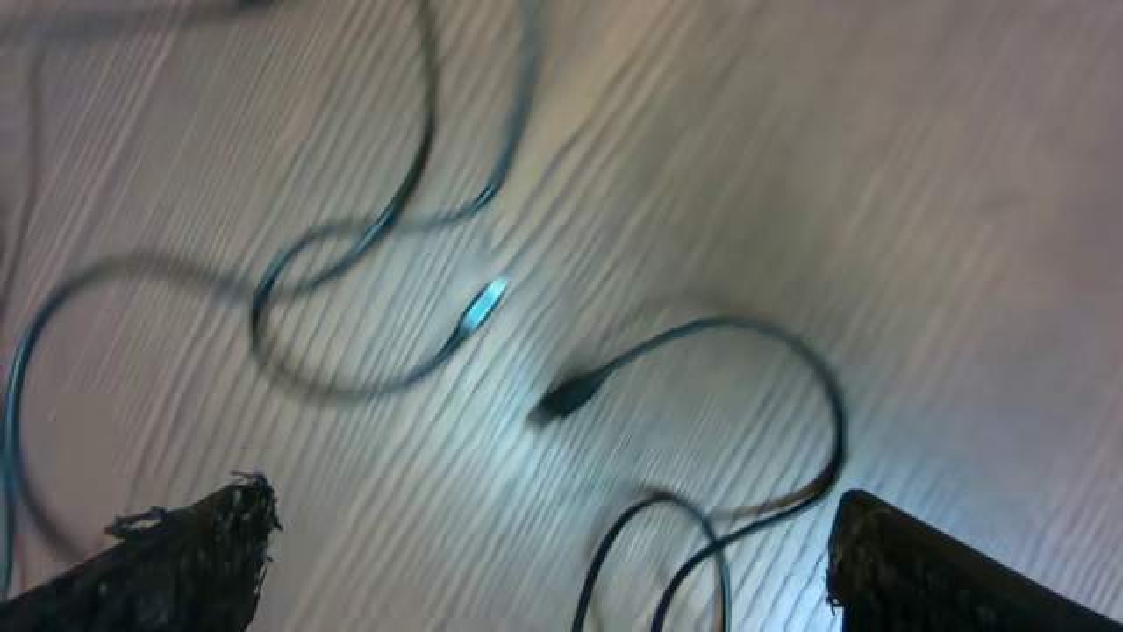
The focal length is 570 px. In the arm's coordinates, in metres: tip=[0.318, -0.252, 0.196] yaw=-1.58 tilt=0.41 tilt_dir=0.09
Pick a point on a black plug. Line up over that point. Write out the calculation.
Black plug: at (562, 404)
Going straight down, the gripper lands at: (575, 372)
Gap right in the picture ≈ -0.007 m
Gap up in the picture ≈ -0.016 m
Picture right, in the arm's axes = (cos(yaw), sin(yaw)) = (cos(-1.58), sin(-1.58)) = (-0.009, -1.000)
Picture up, in the arm's axes = (-sin(yaw), cos(yaw)) = (1.000, -0.009)
Move = gap right * picture right + gap up * picture up = -0.007 * (-0.009, -1.000) + (-0.016) * (1.000, -0.009) = (-0.016, 0.007) m
Goal = tip + move = (0.318, -0.252) + (-0.016, 0.007) = (0.302, -0.245) m
Length of the move = sqrt((-0.016)^2 + 0.007^2) = 0.017 m
Already lined up (within 0.02 m)? 0.017 < 0.02, so yes
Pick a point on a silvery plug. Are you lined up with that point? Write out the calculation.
Silvery plug: at (483, 304)
Going straight down, the gripper lands at: (575, 372)
Gap right in the picture ≈ -0.048 m
Gap up in the picture ≈ 0.036 m
Picture right, in the arm's axes = (cos(yaw), sin(yaw)) = (cos(-1.58), sin(-1.58)) = (-0.009, -1.000)
Picture up, in the arm's axes = (-sin(yaw), cos(yaw)) = (1.000, -0.009)
Move = gap right * picture right + gap up * picture up = -0.048 * (-0.009, -1.000) + 0.036 * (1.000, -0.009) = (0.036, 0.048) m
Goal = tip + move = (0.318, -0.252) + (0.036, 0.048) = (0.354, -0.204) m
Length of the move = sqrt(0.036^2 + 0.048^2) = 0.060 m
Lined up (within 0.02 m)? 0.060 >= 0.02, so no
